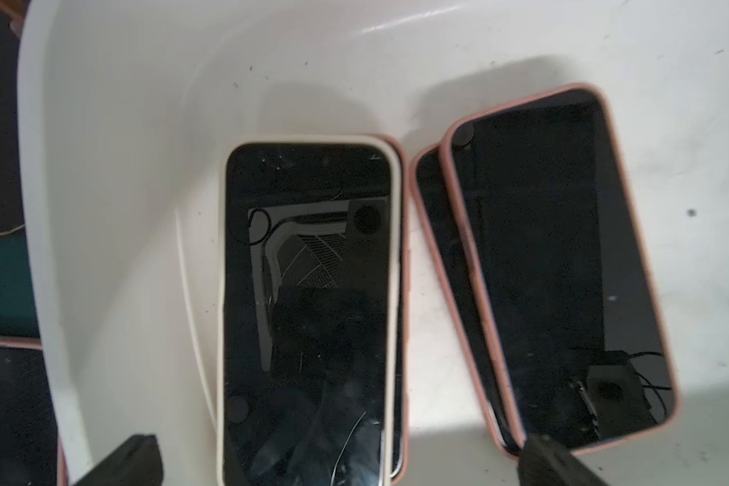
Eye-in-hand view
need width of the pink phone at pixel <530, 160>
Answer: Around 71 millimetres across.
How far is the pink-cased phone at pixel <503, 385> away from the pink phone at pixel <530, 160>?
Answer: It's about 92 millimetres.
From this vantage point, how far off is the pink-cased phone at pixel <503, 385>?
Answer: Roughly 167 millimetres from the viewpoint.
depth of the pink phone at pixel <530, 160>
Answer: It's about 161 millimetres away.
How long is the pink phone at pixel <530, 160>, measured along its longest visible side?
Answer: Around 141 millimetres, longest side.
